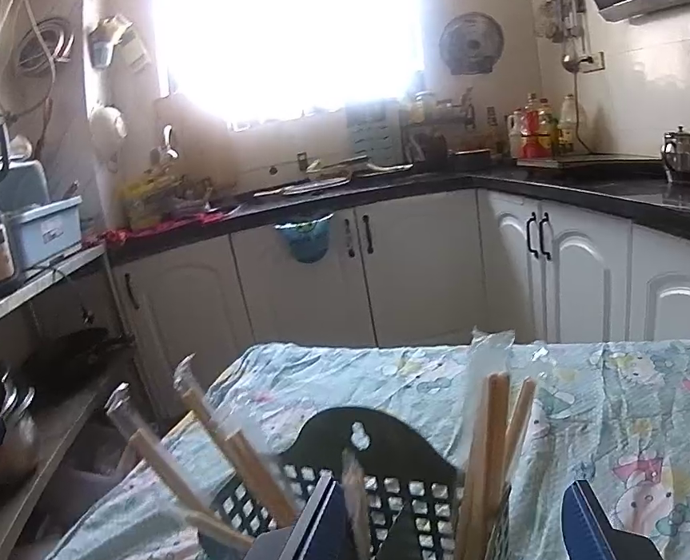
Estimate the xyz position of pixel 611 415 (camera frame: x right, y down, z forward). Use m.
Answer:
(0.273, 0.136, 0.439)

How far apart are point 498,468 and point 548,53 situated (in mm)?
2157

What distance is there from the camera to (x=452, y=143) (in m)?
1.995

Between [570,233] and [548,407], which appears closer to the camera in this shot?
[548,407]

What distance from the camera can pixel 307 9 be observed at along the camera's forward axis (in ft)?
6.489

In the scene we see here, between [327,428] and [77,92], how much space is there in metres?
1.902

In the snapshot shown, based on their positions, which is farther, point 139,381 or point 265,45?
point 265,45

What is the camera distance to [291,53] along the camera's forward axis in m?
2.010

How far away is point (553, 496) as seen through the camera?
14.05 inches

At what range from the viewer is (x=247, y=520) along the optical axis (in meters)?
0.289

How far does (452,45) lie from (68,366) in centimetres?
191.8

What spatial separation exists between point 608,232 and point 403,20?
1588mm

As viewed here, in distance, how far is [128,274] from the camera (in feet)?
5.072

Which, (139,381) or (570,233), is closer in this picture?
(570,233)

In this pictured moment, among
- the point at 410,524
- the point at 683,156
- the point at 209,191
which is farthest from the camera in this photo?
the point at 209,191

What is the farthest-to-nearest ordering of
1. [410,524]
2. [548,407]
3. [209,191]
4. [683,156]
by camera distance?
1. [209,191]
2. [683,156]
3. [548,407]
4. [410,524]

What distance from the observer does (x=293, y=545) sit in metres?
0.087

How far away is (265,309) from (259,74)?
1081mm

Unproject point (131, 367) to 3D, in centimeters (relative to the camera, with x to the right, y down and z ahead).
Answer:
(-74.6, 26.5, 156.1)

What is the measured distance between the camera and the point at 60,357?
135.1 cm

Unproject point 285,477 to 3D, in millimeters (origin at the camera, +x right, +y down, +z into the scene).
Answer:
(-44, 129, 310)

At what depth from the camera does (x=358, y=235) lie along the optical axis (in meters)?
1.596

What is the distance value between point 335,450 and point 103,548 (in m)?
0.313
